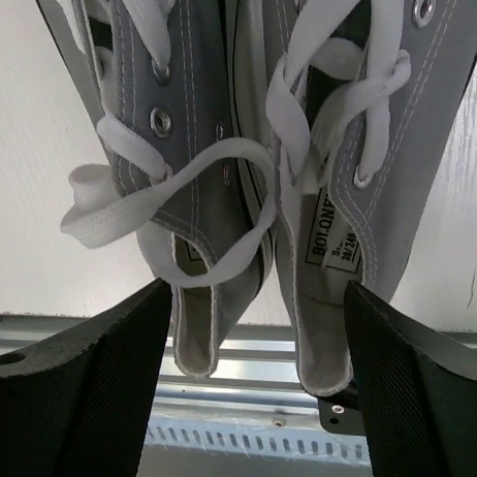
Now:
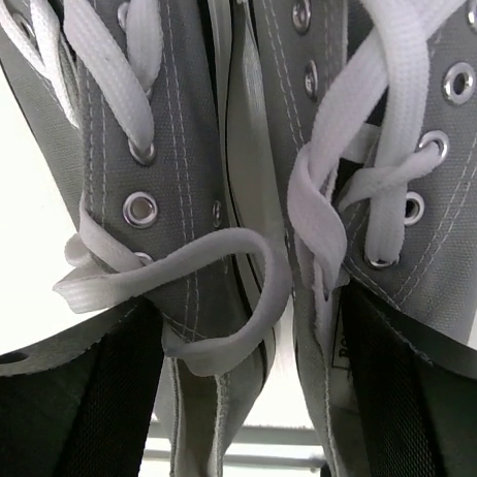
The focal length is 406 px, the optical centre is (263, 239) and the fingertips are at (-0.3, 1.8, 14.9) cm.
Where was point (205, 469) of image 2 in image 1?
[207, 351]
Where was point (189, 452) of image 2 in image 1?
[192, 340]
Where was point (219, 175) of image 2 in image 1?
[225, 92]
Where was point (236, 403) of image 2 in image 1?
[231, 294]
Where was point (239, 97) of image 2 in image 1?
[245, 18]
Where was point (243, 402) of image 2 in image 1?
[237, 294]
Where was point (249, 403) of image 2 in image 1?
[245, 300]
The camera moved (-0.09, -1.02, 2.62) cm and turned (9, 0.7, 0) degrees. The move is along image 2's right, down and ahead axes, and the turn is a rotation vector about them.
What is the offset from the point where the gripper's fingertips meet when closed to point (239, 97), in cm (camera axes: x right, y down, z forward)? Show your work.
Same point in image 1: (245, 18)
Lens distortion: small
With the camera's turn undone = (245, 18) rotated by (-9, -0.7, 0) degrees = (241, 95)
Disparity in x = 241 - 239 = 2 px, too small to triangulate
Depth by eye ~ 15.6 cm
Right of the camera = (x - centre x) * depth / focal length = (239 - 263) * 15.6 / 406 = -0.9 cm
Down from the camera = (y - centre y) * depth / focal length = (97 - 239) * 15.6 / 406 = -5.5 cm
From the fingertips = (right, down, depth) - fingertips = (-0.9, -5.5, 15.6) - (-0.3, 1.8, 14.9) = (-0.6, -7.3, 0.7) cm
Is that point where the fingertips would close? no
